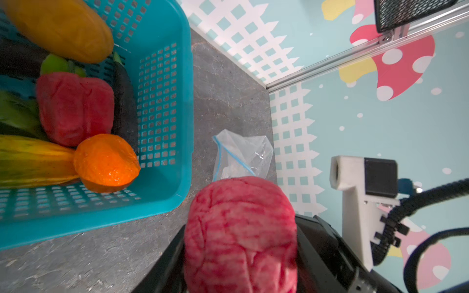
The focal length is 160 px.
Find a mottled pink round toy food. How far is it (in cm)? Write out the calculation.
Position in the image: (240, 234)
Opposite edges: (184, 234), (296, 234)
Apparent size = 296 - 184 = 112 px
True size ~ 5.0 cm
Depth = focal length * true size / apparent size = 160 * 5.0 / 112 = 7.1 cm
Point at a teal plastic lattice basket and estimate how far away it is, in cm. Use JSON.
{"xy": [51, 212], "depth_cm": 12.1}
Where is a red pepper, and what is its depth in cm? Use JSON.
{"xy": [75, 100], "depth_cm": 16.3}
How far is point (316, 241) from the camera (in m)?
0.14
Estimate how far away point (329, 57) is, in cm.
59.9
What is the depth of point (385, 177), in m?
0.14
